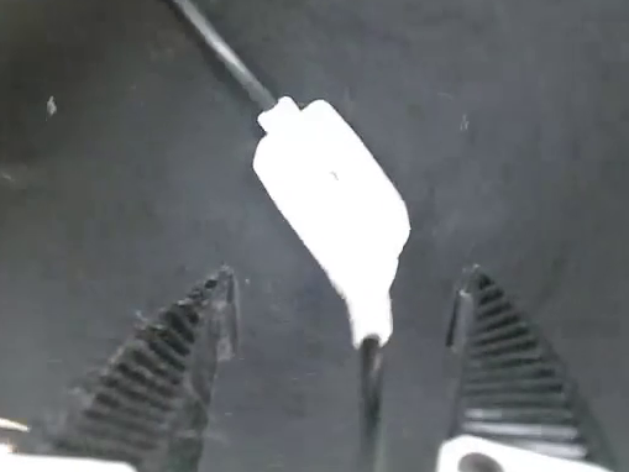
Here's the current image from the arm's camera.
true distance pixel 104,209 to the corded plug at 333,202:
8 cm
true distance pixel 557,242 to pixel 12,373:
21 cm
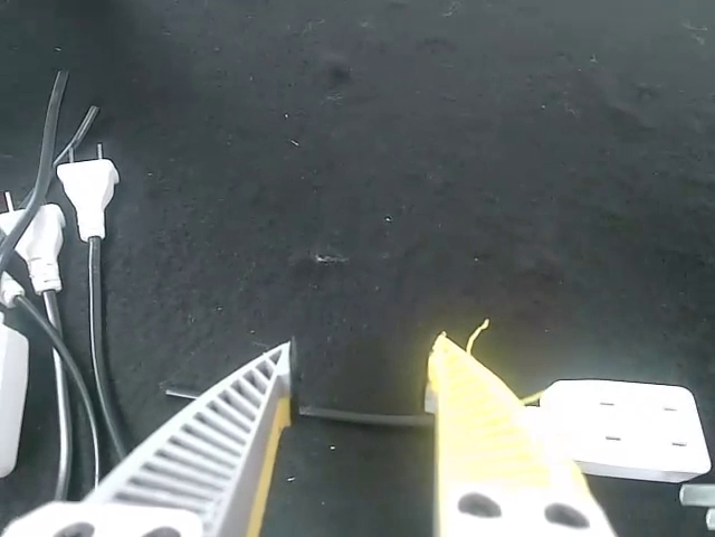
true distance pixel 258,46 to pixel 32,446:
24 cm
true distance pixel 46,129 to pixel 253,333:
14 cm
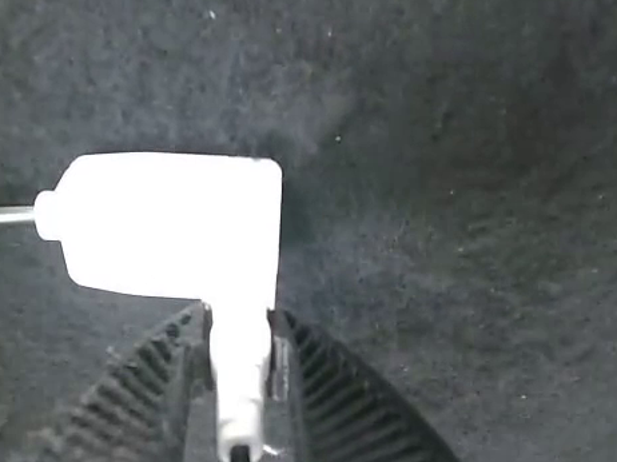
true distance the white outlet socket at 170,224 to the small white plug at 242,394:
4 cm
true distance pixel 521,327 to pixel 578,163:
5 cm
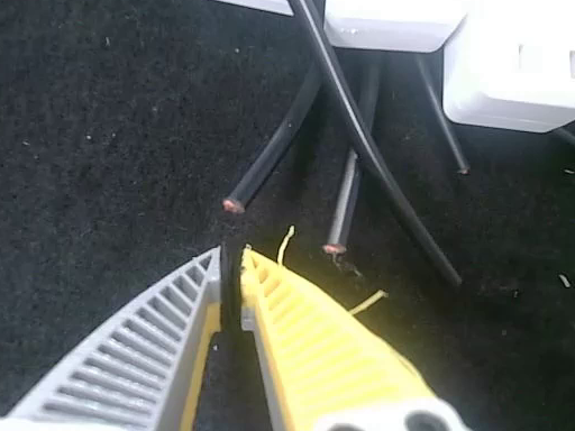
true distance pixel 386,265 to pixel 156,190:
6 cm
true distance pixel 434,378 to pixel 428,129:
6 cm
